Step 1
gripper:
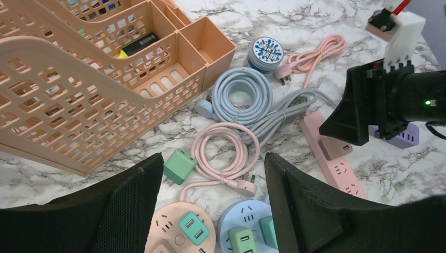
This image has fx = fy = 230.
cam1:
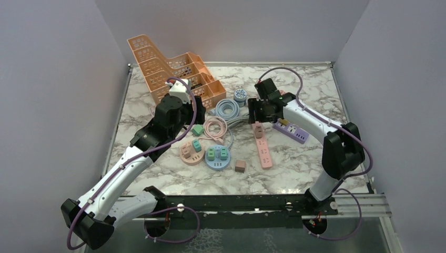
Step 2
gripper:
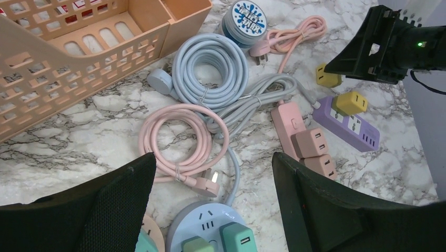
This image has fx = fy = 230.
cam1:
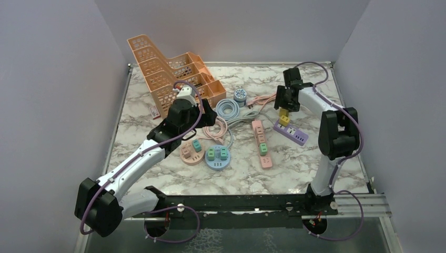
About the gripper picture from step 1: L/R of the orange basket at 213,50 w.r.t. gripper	left
